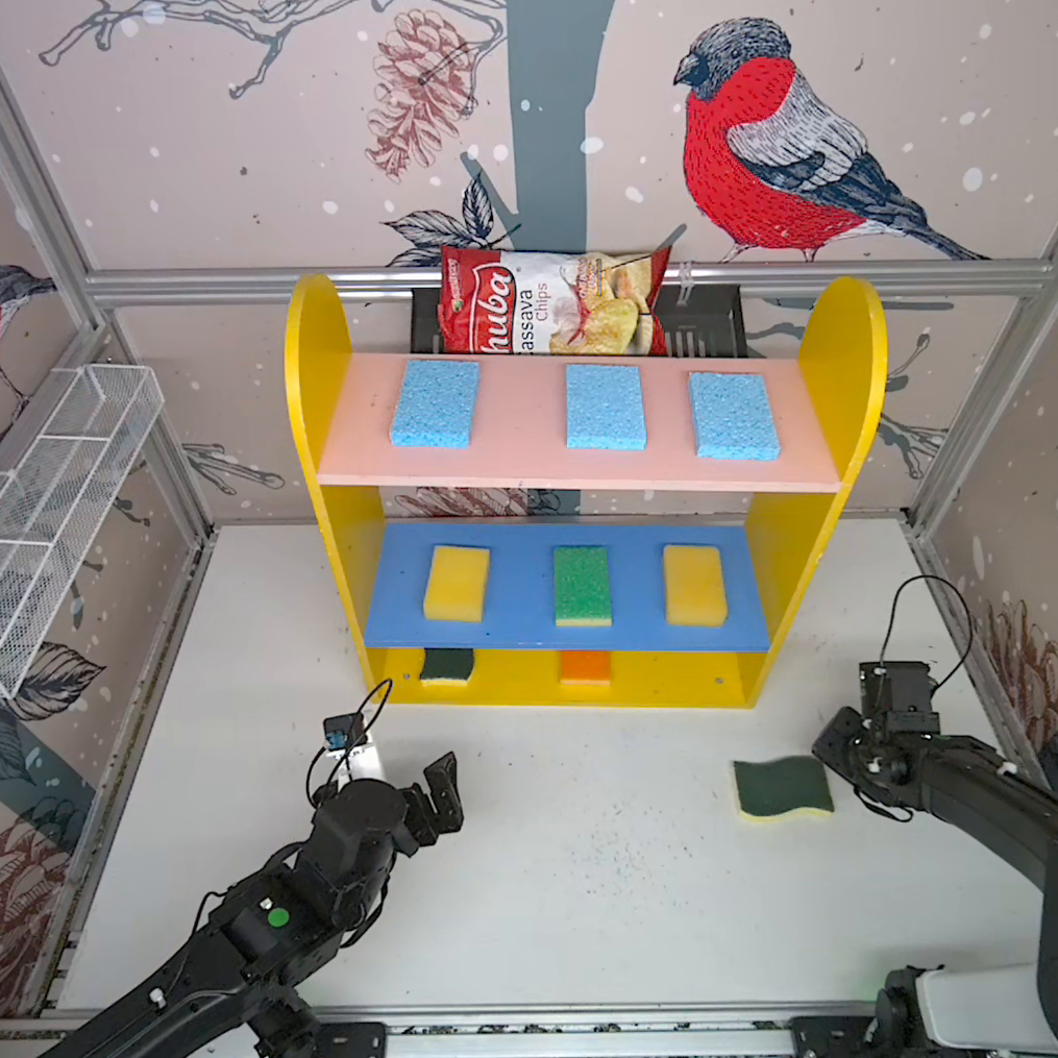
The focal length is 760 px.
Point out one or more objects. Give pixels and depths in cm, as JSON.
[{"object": "dark green wavy sponge", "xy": [439, 662], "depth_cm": 102.7}, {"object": "orange sponge", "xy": [579, 667], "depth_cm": 102.5}, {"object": "pink upper shelf board", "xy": [520, 440], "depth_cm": 74.0}, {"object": "red cassava chips bag", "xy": [491, 301], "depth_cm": 88.1}, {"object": "yellow shelf unit", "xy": [562, 540], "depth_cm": 99.9}]
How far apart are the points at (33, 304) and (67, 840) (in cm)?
64.1
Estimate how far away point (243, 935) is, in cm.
57.2
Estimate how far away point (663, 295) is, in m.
0.910
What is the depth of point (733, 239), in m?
0.941
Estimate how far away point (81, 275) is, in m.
0.923
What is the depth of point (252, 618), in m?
1.106
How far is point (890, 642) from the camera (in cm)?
74.5
